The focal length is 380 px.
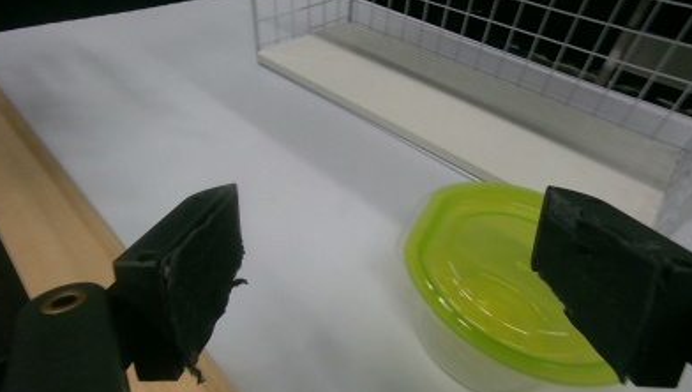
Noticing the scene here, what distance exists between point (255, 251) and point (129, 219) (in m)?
0.088

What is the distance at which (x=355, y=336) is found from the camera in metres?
0.205

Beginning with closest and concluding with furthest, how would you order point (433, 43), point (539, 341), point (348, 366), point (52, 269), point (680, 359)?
point (680, 359) → point (539, 341) → point (348, 366) → point (52, 269) → point (433, 43)

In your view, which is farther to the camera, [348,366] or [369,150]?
[369,150]

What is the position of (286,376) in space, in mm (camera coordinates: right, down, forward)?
(-29, 88, 187)

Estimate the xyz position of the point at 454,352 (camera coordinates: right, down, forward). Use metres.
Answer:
(0.057, 0.082, 0.202)

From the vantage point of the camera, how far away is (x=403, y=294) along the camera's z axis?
0.226 meters

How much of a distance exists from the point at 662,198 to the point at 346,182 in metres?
0.236

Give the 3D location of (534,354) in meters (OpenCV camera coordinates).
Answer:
(0.067, 0.056, 0.135)

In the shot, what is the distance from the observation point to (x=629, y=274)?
67 mm

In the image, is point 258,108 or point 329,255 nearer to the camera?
point 329,255

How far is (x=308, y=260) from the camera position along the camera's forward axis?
0.239 m

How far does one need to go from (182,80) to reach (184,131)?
9.4 cm

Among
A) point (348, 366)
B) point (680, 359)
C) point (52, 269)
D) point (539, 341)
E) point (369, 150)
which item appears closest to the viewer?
point (680, 359)

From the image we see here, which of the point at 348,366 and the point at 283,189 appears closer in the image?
the point at 348,366

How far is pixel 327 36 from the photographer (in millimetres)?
460

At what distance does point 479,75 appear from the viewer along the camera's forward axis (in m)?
0.411

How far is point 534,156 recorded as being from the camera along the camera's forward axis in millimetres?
310

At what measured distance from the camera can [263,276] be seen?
0.748ft

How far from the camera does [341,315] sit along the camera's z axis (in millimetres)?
213

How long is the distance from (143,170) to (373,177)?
173mm

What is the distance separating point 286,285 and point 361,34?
1.182 feet

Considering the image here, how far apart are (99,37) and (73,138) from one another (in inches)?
8.23
